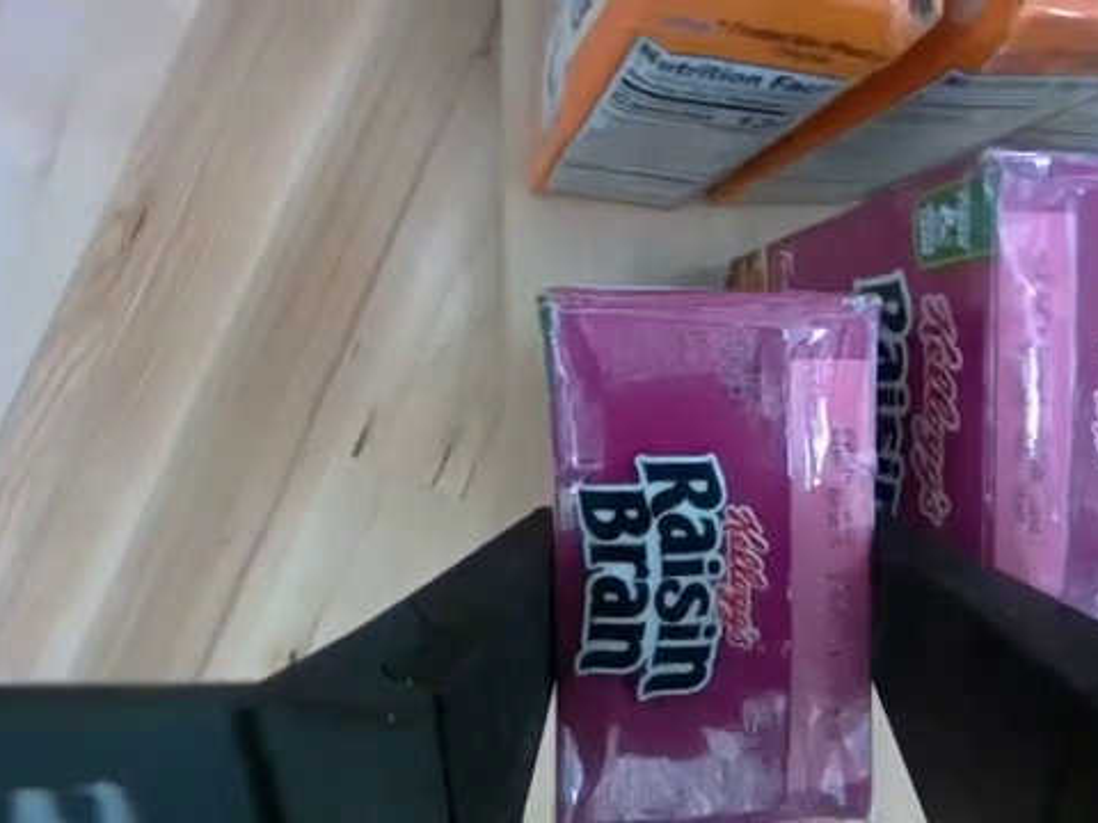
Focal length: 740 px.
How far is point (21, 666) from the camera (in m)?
0.214
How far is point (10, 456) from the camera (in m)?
0.211
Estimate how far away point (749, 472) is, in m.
0.093
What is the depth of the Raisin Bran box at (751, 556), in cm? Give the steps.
Physical size ≈ 4.0 cm
Edge pixels: (557, 556), (868, 556)
Size in pixels = 868 − 557 = 311 px
Depth = focal length × physical size ÷ size in pixels = 740 × 4.0 ÷ 311 = 9.5 cm
